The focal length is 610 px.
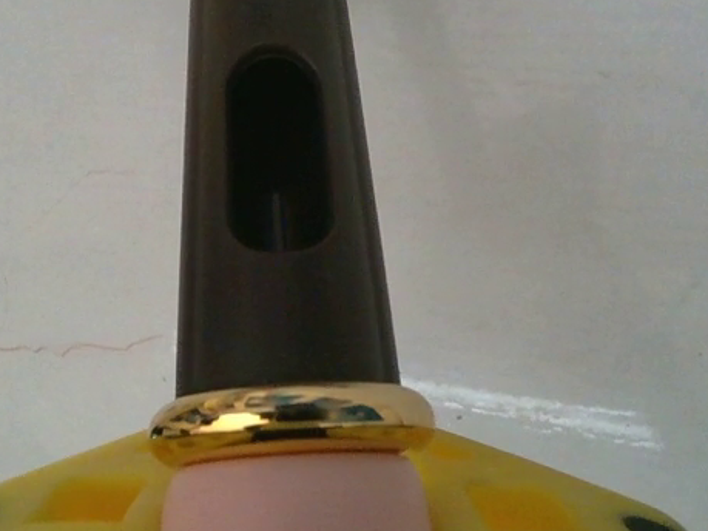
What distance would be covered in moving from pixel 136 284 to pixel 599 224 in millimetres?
154

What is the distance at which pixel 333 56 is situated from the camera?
86 mm

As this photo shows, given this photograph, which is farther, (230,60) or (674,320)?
(674,320)

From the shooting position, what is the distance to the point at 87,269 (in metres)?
0.222

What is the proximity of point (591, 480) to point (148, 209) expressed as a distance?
16.5 centimetres

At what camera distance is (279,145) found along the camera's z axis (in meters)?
0.079

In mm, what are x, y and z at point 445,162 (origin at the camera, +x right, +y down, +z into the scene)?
(26, -30, 179)

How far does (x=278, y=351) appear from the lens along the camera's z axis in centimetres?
6.4

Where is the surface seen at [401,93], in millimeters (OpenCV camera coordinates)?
(14, -51, 178)

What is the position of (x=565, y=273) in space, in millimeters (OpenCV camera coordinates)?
(59, 2, 176)

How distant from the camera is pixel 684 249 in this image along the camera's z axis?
166mm

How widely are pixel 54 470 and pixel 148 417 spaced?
164mm

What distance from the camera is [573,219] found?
0.172 metres

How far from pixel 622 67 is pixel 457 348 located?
0.295ft

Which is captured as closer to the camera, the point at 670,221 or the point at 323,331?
the point at 323,331

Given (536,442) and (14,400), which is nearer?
(536,442)

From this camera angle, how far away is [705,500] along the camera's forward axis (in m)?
0.177

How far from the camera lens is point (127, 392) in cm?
22.7

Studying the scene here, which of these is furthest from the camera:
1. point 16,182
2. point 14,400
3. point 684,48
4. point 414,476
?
point 14,400

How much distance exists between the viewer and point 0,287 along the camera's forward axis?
23.6 cm

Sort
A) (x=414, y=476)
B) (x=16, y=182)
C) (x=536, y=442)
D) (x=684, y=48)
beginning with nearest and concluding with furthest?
1. (x=414, y=476)
2. (x=684, y=48)
3. (x=536, y=442)
4. (x=16, y=182)

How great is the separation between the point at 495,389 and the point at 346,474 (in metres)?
0.138

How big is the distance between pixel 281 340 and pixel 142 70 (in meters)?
0.168
